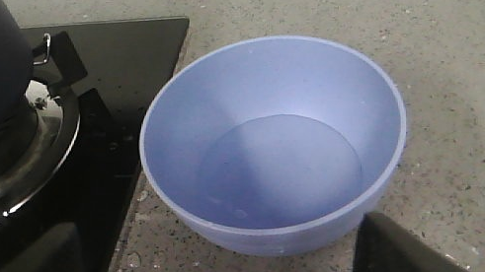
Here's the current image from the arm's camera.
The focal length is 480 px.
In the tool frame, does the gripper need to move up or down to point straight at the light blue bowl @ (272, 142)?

down

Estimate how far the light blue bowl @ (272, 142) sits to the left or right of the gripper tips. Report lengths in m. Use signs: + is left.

-0.038

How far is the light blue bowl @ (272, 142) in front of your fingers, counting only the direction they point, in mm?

208

